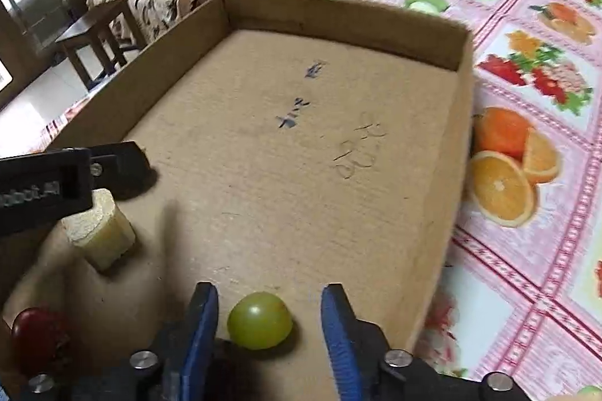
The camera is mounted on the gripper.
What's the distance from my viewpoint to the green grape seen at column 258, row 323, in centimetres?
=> 11.7 cm
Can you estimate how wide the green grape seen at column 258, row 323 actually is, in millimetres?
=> 23 mm
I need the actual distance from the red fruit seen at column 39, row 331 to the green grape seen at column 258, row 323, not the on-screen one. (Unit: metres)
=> 0.100 m
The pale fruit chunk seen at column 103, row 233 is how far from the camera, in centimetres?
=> 15.3 cm
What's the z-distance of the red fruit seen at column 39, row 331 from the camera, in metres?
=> 0.126 m
